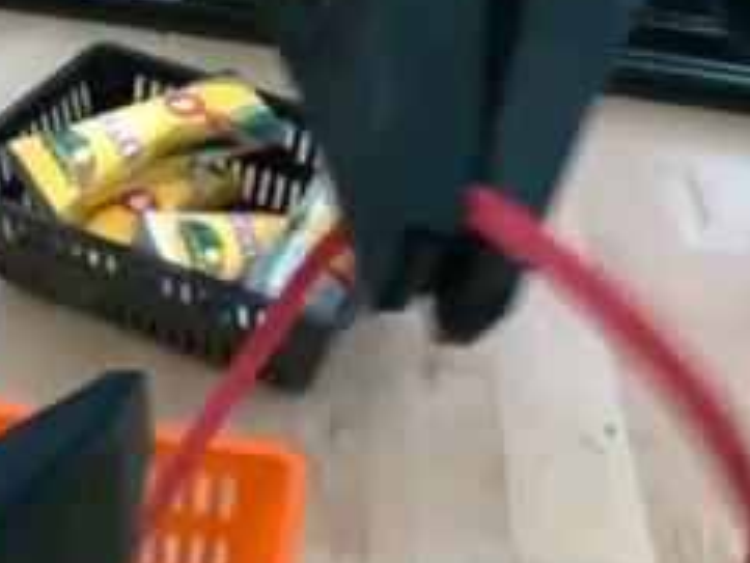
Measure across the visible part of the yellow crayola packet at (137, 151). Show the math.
True span ≈ 9.7 cm
Edges: (30, 185), (267, 110)
Span in the image = √((267 - 30)² + (185 - 110)²) = 249 px
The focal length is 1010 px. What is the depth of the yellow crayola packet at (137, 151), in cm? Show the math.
Distance = focal length · true span / span in the image = 1010 · 9.7 / 249 = 39.3 cm
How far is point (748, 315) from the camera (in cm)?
44.7
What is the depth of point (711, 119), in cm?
58.3
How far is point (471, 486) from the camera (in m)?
0.351
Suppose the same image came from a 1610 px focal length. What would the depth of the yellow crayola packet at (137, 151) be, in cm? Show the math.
Distance = focal length · true span / span in the image = 1610 · 9.7 / 249 = 62.7 cm
